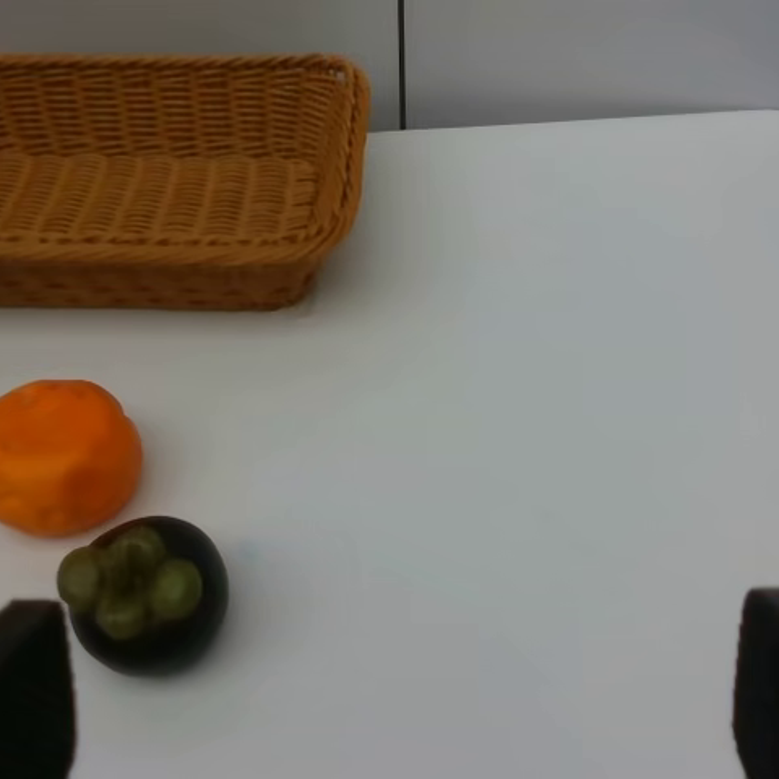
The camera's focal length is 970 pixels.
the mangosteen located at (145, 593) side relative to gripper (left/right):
left
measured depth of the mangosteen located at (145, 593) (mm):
376
